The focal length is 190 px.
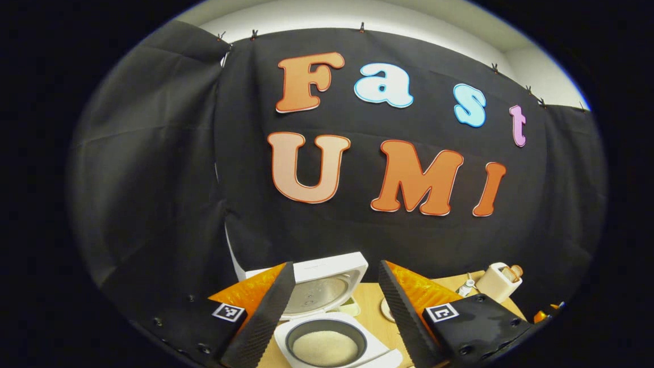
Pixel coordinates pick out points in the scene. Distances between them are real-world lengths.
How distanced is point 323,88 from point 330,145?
24.5 centimetres

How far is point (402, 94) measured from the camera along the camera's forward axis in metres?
0.544

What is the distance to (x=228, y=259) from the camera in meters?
0.787

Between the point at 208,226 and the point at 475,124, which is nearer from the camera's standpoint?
the point at 475,124

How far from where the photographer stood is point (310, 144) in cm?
63.3

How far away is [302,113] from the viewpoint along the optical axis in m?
0.612

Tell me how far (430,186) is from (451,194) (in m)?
0.106

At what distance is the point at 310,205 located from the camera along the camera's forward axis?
68.9 cm

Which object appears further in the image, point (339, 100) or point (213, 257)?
point (213, 257)

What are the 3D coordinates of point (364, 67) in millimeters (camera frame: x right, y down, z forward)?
(132, -500, 540)

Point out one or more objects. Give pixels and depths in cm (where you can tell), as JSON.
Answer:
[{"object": "white rice cooker", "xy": [336, 353]}, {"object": "pale wall", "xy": [370, 12]}, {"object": "small square black-and-white marker", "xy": [228, 312], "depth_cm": 5.9}]

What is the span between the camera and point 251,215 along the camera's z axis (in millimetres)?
768

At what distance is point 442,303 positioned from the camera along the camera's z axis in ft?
0.219

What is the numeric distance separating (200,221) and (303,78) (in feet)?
2.536

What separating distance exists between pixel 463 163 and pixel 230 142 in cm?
95.2

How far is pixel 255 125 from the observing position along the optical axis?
0.666 m

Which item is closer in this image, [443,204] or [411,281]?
[411,281]

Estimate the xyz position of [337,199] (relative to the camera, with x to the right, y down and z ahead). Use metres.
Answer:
(0.038, 0.063, 0.665)
